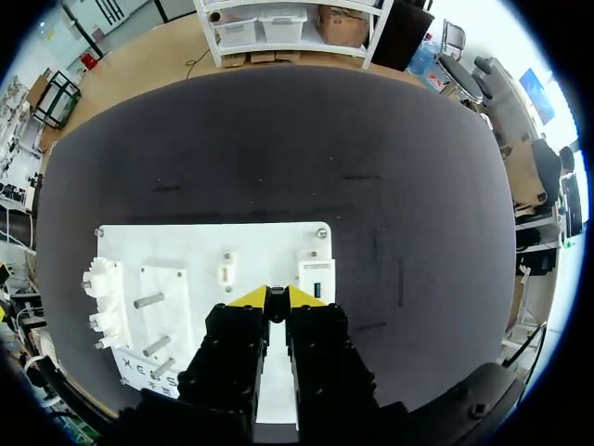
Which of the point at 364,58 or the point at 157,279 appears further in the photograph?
the point at 364,58

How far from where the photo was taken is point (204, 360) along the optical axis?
52 millimetres

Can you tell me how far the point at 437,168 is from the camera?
199 millimetres

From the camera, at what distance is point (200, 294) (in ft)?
0.549

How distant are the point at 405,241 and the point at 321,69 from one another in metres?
0.253

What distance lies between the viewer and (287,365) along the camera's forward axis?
0.156 meters

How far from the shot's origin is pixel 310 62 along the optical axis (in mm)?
997

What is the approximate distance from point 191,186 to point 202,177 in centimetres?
1.6

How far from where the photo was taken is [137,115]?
208mm

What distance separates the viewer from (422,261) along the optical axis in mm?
181

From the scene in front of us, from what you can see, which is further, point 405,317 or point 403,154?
point 403,154

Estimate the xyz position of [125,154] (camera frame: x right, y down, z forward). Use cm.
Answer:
(-22.7, -8.8, 19.8)

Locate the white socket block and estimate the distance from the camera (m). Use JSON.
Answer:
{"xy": [316, 269], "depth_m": 0.152}

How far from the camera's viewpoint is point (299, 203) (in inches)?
7.46

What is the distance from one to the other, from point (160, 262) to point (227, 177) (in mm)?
115

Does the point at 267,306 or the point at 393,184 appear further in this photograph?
the point at 393,184

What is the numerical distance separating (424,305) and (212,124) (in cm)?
33.3

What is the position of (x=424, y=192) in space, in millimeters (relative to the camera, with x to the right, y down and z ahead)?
(167, -29, 193)
